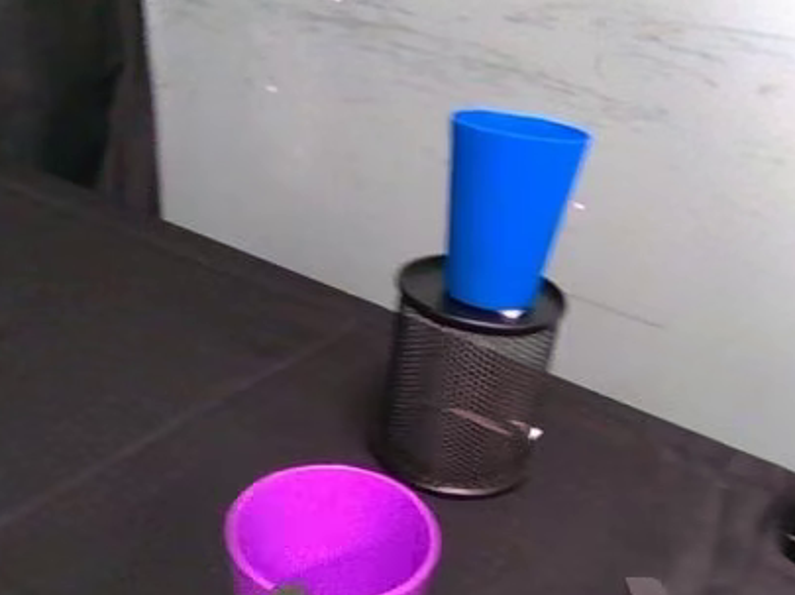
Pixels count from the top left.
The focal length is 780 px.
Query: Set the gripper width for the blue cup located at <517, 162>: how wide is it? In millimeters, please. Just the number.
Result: 49
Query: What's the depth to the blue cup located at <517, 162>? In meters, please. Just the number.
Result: 0.323
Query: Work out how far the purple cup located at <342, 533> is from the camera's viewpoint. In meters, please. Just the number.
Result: 0.269
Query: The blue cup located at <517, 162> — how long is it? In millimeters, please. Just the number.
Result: 94
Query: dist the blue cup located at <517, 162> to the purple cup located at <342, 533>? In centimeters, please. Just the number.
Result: 16.7
